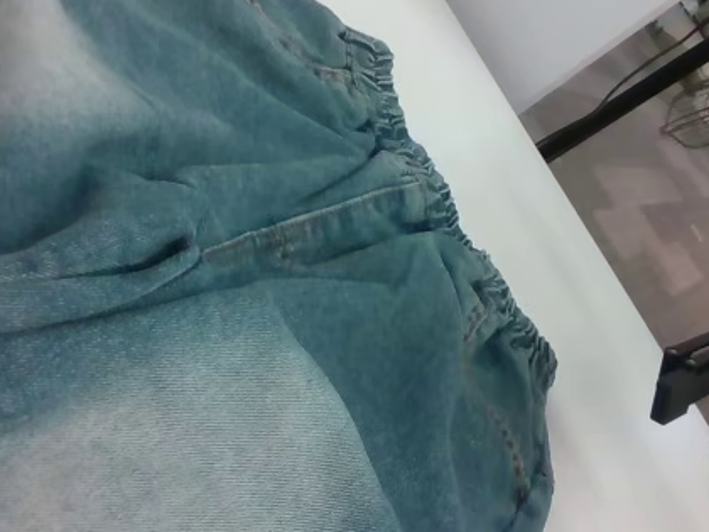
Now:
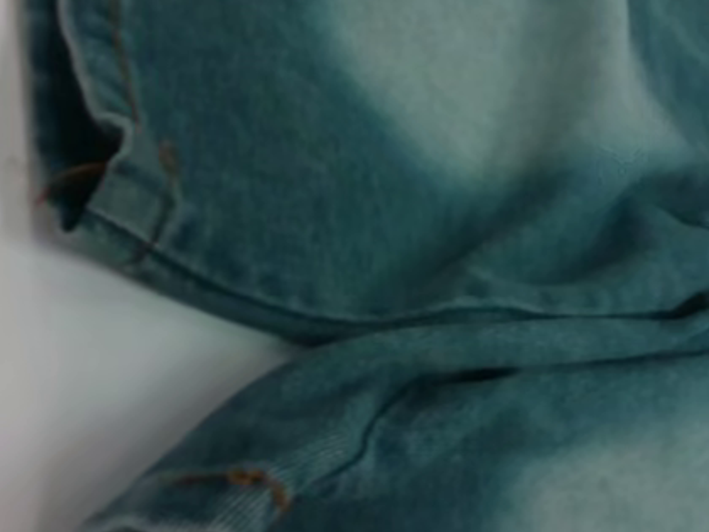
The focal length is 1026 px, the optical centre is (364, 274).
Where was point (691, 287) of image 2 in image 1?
[154, 237]
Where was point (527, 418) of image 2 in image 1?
out of view
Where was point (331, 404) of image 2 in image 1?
out of view
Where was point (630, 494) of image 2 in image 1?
[126, 449]
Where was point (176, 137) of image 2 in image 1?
out of view
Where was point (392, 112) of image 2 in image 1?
out of view
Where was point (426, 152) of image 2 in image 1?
out of view
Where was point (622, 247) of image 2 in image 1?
[78, 211]
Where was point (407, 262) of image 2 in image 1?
out of view
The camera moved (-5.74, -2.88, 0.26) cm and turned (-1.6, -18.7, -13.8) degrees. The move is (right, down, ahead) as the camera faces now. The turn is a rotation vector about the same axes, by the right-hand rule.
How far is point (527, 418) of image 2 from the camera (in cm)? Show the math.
Same point in image 1: out of view, so can't triangulate
Depth by eye: about 26.6 cm
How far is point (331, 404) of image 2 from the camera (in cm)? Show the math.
Same point in image 1: out of view, so can't triangulate
Depth by eye: about 21.9 cm
